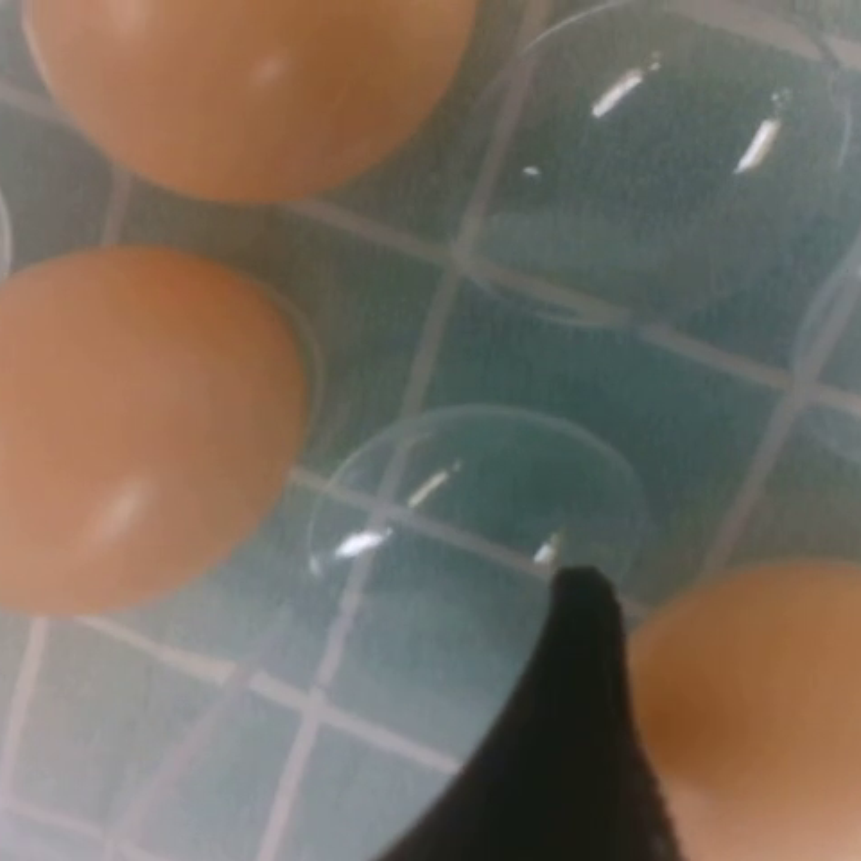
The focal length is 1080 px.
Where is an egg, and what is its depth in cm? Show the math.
Position in the image: (119, 393)
Opposite edges: (120, 248), (120, 607)
Size in the image = 607 − 248 = 359 px
Actual size ≈ 4.4 cm
Depth = focal length × actual size / size in the image = 1080 × 4.4 / 359 = 13.2 cm
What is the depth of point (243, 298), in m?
0.13
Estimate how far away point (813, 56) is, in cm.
12.9
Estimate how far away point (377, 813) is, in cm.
18.1
